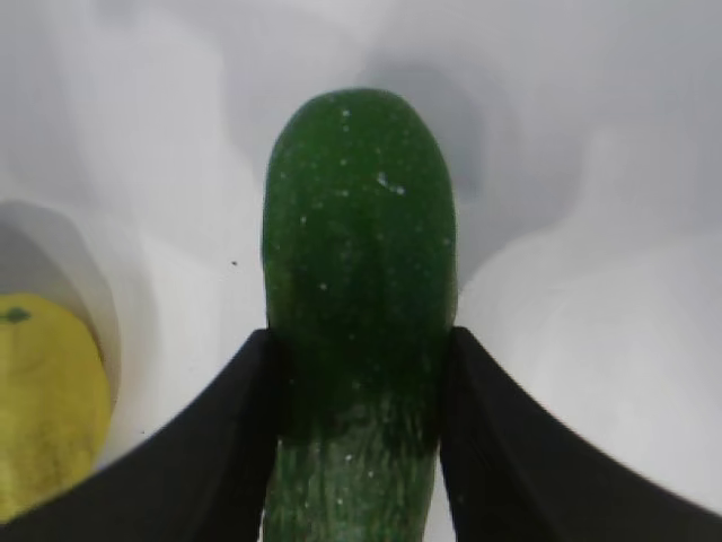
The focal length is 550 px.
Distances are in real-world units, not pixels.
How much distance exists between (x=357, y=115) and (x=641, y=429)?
106 millimetres

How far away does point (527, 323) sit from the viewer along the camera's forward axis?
0.457ft

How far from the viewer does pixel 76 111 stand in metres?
0.154

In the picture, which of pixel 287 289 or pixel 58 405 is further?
pixel 58 405

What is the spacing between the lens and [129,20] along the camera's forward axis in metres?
0.143

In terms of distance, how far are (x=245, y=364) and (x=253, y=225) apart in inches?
2.34

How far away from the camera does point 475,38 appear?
123 millimetres

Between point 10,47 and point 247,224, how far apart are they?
8.2 centimetres

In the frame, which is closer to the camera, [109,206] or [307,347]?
[307,347]

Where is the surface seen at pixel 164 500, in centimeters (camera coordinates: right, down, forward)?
(-2.2, 2.8, 6.2)

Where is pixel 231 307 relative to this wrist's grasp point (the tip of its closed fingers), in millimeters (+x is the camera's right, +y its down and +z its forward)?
(-37, -9, 39)

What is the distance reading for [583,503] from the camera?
62 millimetres

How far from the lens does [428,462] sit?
116mm

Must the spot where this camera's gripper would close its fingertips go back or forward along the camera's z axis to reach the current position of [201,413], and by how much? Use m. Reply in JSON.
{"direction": "back", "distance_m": 0.038}

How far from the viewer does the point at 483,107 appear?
0.417 ft

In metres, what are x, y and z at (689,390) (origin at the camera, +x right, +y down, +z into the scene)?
(0.079, 0.034, 0.134)

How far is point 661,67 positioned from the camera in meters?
0.116

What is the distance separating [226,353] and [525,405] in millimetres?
103

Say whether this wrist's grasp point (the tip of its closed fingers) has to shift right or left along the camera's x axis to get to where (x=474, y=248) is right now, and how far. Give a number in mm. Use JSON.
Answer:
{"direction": "right", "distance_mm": 29}

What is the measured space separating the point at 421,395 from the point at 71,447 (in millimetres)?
100

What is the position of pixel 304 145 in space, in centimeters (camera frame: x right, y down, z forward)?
(-1.1, -2.0, 10.4)

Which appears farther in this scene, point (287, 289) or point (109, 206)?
point (109, 206)

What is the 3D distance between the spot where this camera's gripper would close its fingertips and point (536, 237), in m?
0.052

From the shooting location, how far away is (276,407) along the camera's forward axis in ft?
0.352

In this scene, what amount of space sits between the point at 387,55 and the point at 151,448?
9.6 centimetres
